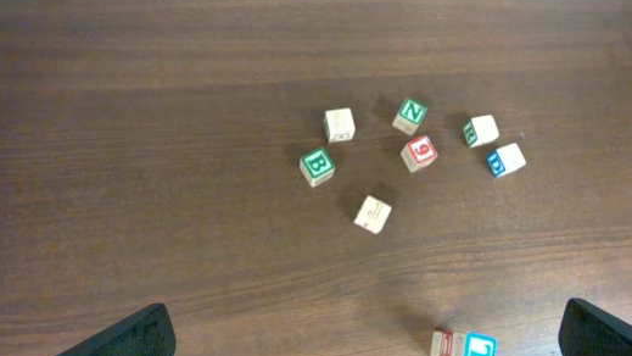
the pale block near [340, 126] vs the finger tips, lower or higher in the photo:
higher
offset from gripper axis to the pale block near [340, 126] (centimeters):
left: 3.5 and down: 7.3
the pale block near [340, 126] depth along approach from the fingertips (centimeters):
38.2
